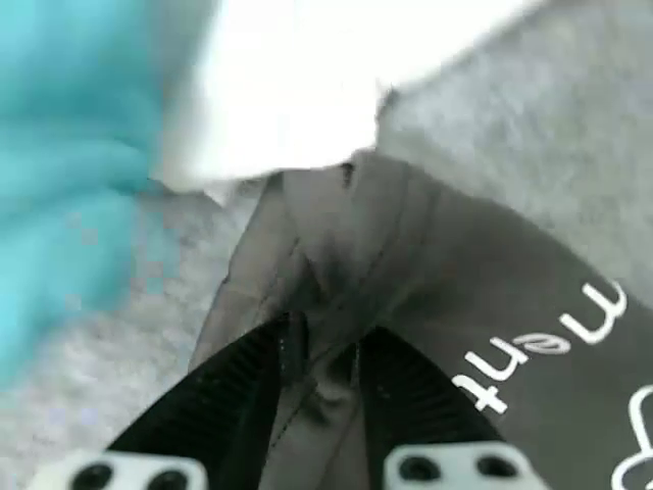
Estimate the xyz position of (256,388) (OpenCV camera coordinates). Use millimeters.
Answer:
(-12, 31, 97)

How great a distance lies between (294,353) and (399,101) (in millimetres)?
82

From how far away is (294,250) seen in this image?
0.453 feet

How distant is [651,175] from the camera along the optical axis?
0.152 meters

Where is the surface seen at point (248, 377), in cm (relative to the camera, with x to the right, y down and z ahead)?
(-1.5, 3.0, 10.1)

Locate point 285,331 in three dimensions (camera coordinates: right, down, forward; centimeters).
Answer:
(-0.8, 2.4, 12.2)

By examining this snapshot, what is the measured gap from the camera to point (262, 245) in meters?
0.138

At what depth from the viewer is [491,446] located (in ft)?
0.253

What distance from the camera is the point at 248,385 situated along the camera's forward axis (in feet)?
0.322

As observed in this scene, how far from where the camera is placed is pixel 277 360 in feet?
0.377

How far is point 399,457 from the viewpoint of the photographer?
7.4cm

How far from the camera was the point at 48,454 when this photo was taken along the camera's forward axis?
148mm

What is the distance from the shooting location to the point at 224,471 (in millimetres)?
76

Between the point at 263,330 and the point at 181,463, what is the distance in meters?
0.050
